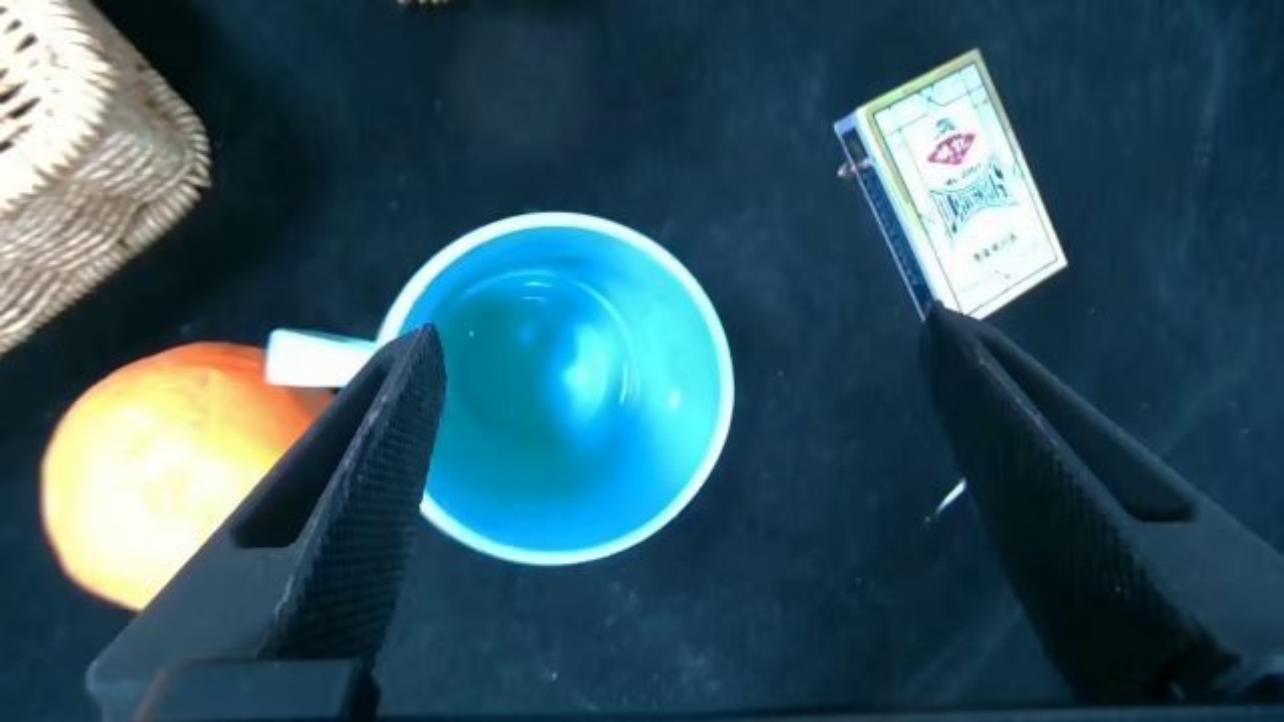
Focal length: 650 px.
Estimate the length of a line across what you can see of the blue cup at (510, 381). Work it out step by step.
Physical size ≈ 7.4 cm
Edge pixels: (444, 249), (597, 555)
Apparent size = √((597 - 444)² + (555 - 249)²) = 342 px
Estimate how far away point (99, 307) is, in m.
0.204
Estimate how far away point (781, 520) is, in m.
0.260
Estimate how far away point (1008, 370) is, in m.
0.102
